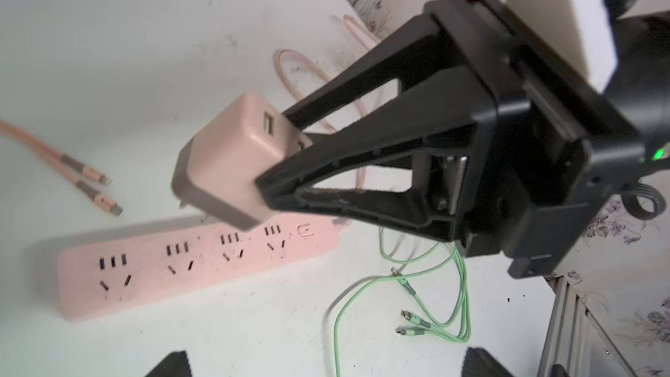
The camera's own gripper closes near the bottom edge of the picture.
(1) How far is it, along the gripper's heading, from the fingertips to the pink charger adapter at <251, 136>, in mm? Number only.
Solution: 47
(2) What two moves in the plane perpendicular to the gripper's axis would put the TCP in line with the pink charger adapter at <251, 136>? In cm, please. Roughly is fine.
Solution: left 3; up 5
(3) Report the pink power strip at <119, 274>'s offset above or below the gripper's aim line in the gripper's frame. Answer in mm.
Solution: down 66
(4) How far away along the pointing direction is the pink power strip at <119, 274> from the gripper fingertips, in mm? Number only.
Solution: 113
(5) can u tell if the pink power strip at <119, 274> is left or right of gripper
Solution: left
